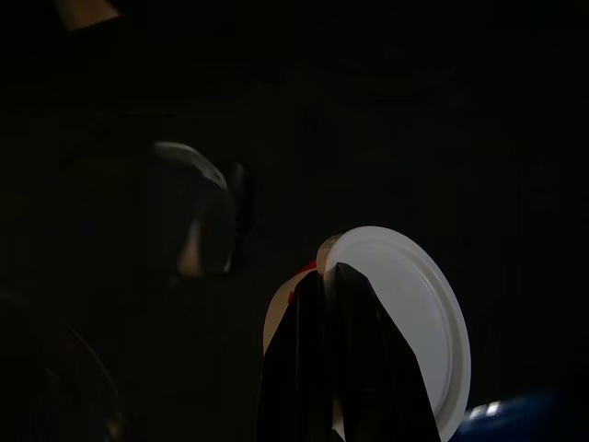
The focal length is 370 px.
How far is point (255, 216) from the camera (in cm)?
61.6
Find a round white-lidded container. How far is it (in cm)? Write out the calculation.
Position in the image: (413, 323)
Opposite edges: (346, 233), (468, 391)
Apparent span = √((468 - 346)² + (391 - 233)²) = 200 px
Actual span ≈ 6.9 cm
Distance = focal length × actual span / apparent span = 370 × 6.9 / 200 = 12.8 cm
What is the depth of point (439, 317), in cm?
13.4
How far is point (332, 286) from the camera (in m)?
0.09
